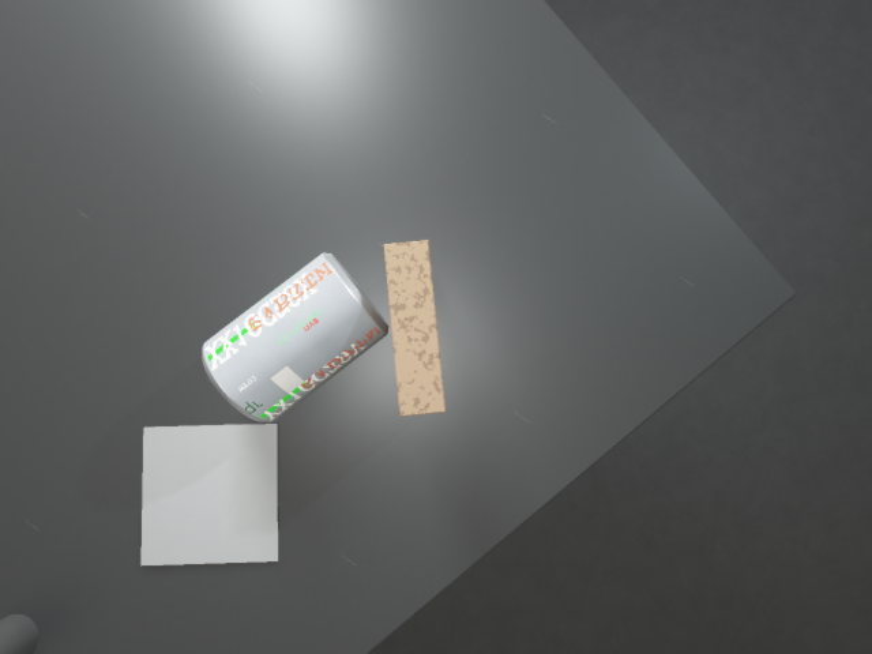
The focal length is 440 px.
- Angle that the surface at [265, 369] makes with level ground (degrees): 17°
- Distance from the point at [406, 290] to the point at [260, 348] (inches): 3.9 in
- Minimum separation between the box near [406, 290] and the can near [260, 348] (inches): 0.2 in
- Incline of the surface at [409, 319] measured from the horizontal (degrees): 0°
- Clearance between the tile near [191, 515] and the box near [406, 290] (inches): 4.1 in
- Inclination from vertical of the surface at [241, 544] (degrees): 90°
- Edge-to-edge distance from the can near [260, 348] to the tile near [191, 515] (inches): 0.7 in
